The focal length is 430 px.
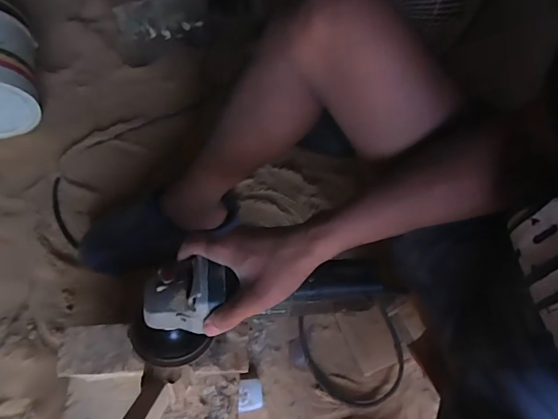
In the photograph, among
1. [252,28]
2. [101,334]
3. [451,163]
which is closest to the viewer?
[451,163]

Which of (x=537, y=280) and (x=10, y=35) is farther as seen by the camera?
(x=10, y=35)

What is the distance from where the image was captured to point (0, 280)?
2.391ft

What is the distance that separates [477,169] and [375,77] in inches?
5.29

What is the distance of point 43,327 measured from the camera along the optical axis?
0.704 metres

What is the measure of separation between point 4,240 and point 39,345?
207 millimetres

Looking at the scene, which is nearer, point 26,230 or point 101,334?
point 101,334

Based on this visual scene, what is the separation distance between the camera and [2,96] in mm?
765

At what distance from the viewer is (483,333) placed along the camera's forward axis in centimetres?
41.2

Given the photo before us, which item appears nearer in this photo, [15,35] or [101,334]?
[101,334]

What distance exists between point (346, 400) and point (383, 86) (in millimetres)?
485

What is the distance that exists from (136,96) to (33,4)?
1.369ft

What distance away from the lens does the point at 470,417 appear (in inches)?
16.60

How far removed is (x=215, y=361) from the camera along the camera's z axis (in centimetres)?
52.8

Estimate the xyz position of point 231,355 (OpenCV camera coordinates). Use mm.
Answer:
(-59, 181, 528)

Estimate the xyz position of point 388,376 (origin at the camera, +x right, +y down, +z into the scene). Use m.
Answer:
(0.177, 0.269, 0.688)

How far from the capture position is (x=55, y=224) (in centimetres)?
78.9

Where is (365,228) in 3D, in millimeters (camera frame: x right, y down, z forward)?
(81, 18, 398)

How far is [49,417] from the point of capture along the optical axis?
0.634 m

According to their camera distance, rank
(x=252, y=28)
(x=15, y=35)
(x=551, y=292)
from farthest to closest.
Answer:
(x=252, y=28), (x=15, y=35), (x=551, y=292)

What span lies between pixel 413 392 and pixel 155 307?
1.536 ft

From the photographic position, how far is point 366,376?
0.686m

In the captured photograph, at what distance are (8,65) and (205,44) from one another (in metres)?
0.390
